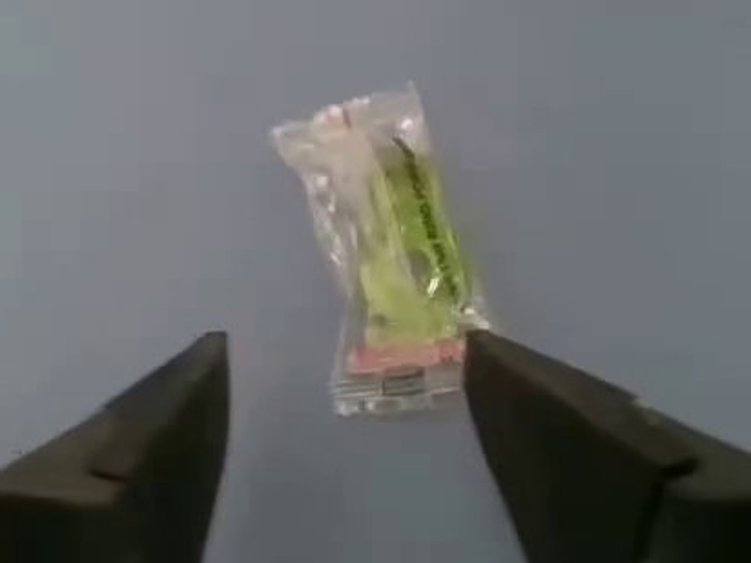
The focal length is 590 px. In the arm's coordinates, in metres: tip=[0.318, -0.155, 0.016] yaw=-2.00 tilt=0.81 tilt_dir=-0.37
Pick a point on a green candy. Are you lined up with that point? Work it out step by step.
Green candy: at (398, 239)
Spot straight below the gripper: (341, 398)
Error right in the picture: about 0.014 m
Error up in the picture: about 0.036 m
Picture right, in the arm's axes = (cos(yaw), sin(yaw)) = (cos(-2.00), sin(-2.00)) = (-0.416, -0.909)
Picture up, in the arm's axes = (-sin(yaw), cos(yaw)) = (0.909, -0.416)
Move = error right * picture right + error up * picture up = 0.014 * (-0.416, -0.909) + 0.036 * (0.909, -0.416) = (0.027, -0.028) m
Target = tip + move = (0.318, -0.155) + (0.027, -0.028) = (0.345, -0.183) m
Length of the move = sqrt(0.027^2 + (-0.028)^2) = 0.039 m
Lined up (within 0.02 m)? 0.039 >= 0.02, so no
